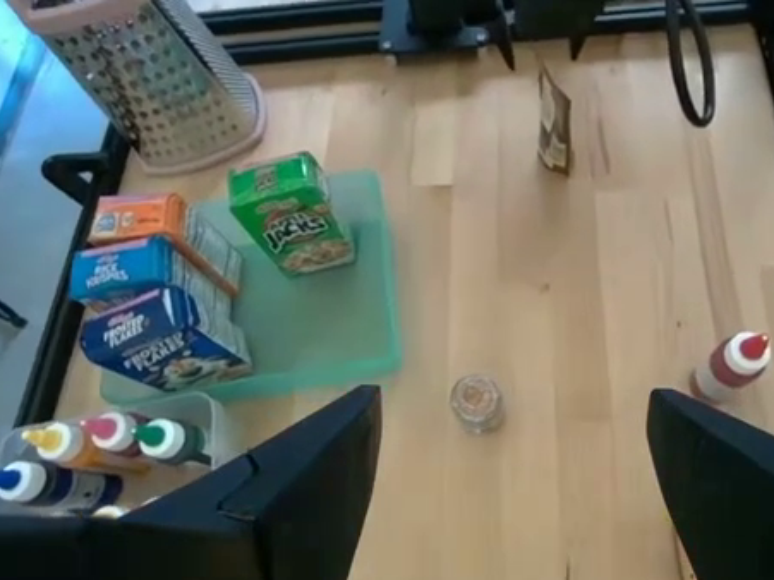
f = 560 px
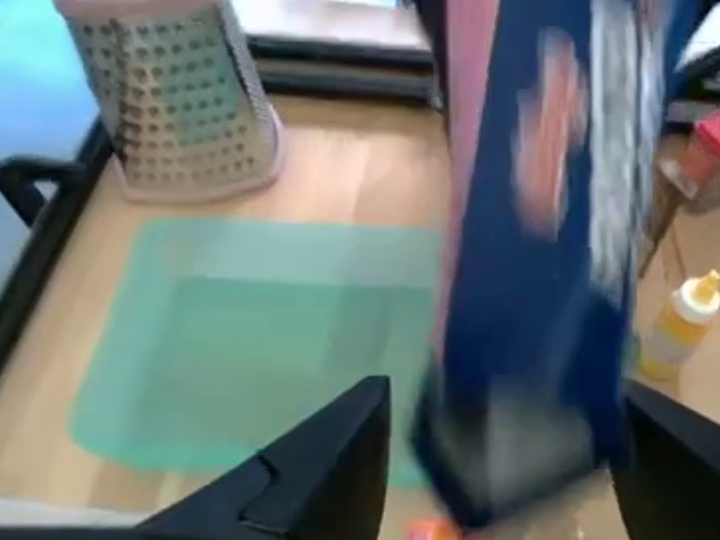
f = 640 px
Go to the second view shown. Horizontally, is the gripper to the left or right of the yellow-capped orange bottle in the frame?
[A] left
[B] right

[A] left

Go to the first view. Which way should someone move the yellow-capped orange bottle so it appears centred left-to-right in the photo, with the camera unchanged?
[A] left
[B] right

[B] right

